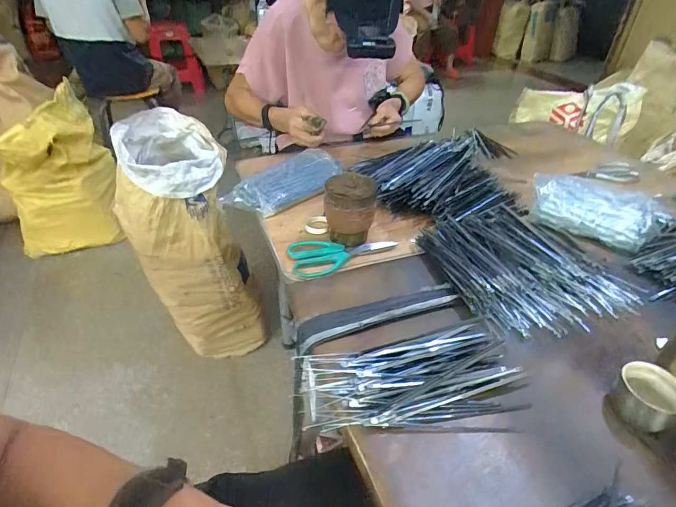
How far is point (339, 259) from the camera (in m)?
0.69
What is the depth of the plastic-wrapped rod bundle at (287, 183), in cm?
84.4
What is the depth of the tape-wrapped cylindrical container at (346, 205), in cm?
68.9
